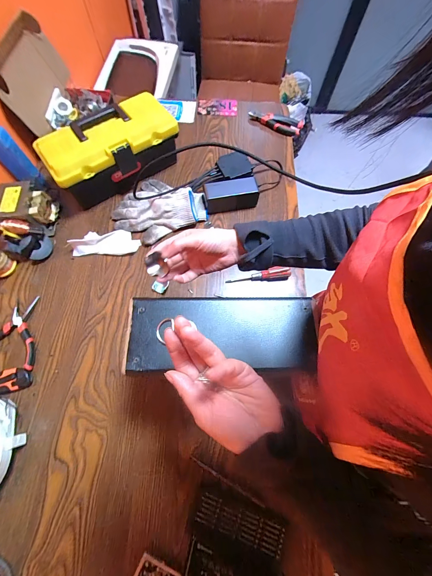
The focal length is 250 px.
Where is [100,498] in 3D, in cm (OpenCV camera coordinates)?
(-18.5, 33.7, 40.2)

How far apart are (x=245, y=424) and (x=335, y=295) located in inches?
5.50

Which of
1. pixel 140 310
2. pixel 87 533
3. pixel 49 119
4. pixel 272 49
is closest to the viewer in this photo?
pixel 140 310

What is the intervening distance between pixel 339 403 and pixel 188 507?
0.346 meters

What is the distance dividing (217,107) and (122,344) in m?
0.725

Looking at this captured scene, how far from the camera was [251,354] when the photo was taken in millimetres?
298

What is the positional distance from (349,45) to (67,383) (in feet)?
6.923

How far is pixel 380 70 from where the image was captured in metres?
1.552

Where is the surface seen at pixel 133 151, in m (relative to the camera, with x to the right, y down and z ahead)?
(-0.182, -0.301, 0.554)

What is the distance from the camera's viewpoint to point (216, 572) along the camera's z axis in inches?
13.68

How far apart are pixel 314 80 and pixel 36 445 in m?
2.005

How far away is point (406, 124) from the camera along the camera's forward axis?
64.87 inches

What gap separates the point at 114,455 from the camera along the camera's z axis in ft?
1.398

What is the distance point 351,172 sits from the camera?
1.710 m

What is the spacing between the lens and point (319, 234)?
34.4cm

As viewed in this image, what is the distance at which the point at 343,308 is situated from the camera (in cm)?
22.1

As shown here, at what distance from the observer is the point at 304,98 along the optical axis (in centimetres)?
142.2

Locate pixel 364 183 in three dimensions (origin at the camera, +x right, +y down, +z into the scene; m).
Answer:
(1.042, -0.732, 1.768)

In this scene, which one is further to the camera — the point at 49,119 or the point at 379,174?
the point at 379,174

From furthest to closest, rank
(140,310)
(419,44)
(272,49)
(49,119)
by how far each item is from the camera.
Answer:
(419,44) → (272,49) → (49,119) → (140,310)

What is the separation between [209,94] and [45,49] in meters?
0.785

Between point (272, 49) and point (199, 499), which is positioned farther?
point (272, 49)

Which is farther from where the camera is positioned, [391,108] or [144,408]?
[391,108]
